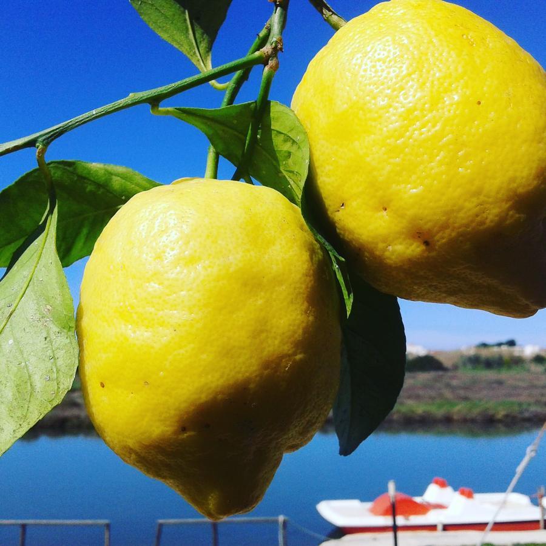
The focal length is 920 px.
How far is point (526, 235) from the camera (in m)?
0.28
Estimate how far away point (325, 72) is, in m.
0.28
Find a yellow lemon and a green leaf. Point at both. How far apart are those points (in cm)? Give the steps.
Yellow lemon: pixel (208, 339), depth ≈ 27.9 cm
Green leaf: pixel (369, 365), depth ≈ 29.2 cm
Gap in the image plane ≈ 5.1 cm
Depth gap = 29.2 - 27.9 = 1.3 cm
Straight-line distance = √(gap in the image plane² + depth gap²) = √(5.1² + 1.3²) = 5.3 cm
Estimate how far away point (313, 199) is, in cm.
28.4
